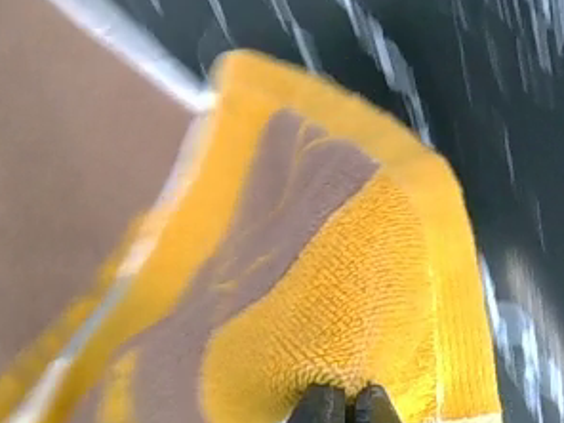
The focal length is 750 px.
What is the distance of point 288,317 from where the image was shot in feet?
0.532

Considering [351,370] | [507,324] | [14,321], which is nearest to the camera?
[351,370]

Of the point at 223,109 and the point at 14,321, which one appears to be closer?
the point at 14,321

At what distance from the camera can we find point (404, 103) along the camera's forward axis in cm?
39.9

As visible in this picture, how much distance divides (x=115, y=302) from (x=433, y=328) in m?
0.220

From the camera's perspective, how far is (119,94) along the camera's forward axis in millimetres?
384

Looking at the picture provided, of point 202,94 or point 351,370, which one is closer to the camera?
point 351,370

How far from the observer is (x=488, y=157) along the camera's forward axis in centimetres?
39.6

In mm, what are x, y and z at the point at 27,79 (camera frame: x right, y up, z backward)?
(-121, 62, -381)

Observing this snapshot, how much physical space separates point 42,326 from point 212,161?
0.111 meters

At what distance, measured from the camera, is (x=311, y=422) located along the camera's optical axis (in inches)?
4.47

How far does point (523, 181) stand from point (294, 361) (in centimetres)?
27.6

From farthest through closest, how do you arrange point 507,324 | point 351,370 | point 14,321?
point 507,324 → point 14,321 → point 351,370

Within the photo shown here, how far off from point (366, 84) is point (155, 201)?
12.5cm

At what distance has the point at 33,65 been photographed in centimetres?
38.3

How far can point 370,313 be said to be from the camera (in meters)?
0.158

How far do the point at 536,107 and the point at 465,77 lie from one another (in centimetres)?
4.3

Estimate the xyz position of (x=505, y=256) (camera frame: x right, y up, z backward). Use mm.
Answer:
(119, -23, -385)

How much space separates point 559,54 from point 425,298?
296mm

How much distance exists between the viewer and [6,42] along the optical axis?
38.5cm

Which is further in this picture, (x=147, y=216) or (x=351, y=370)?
(x=147, y=216)

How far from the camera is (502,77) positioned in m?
0.407

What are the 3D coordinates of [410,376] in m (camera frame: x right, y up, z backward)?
(0.028, -0.035, -0.156)
